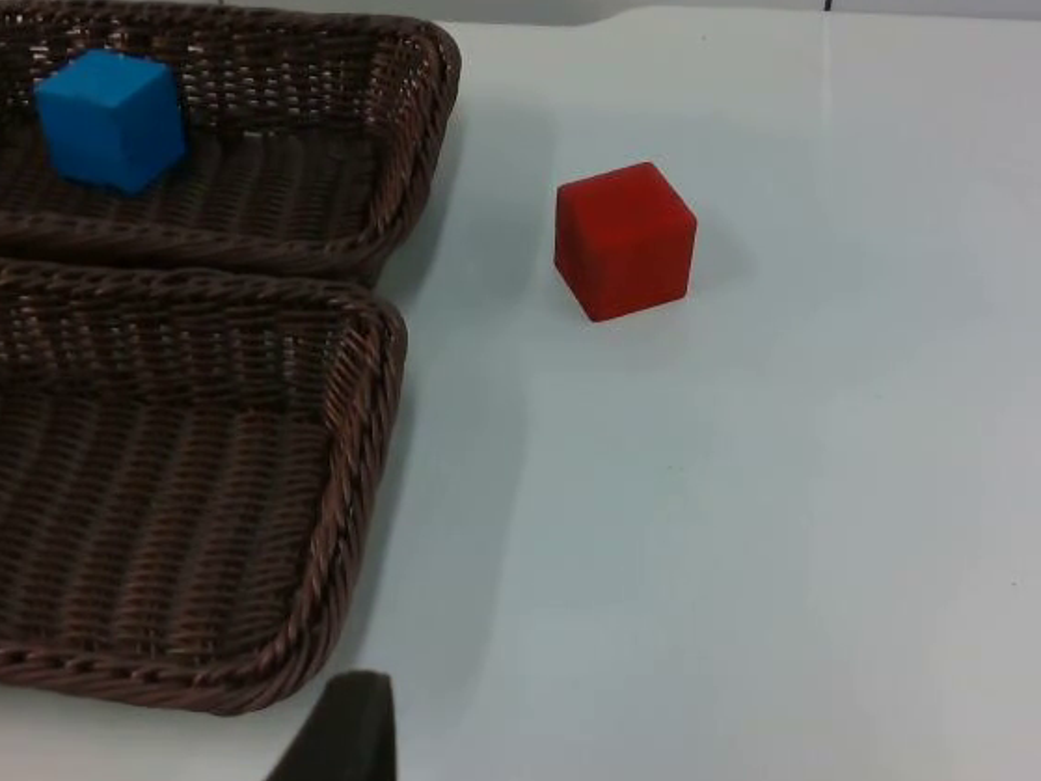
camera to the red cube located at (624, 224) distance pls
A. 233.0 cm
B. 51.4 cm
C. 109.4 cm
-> B
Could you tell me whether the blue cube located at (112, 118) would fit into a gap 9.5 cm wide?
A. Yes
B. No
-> A
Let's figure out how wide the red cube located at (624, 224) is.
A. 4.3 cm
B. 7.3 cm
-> B
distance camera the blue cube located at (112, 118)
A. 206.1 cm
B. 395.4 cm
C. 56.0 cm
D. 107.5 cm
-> C
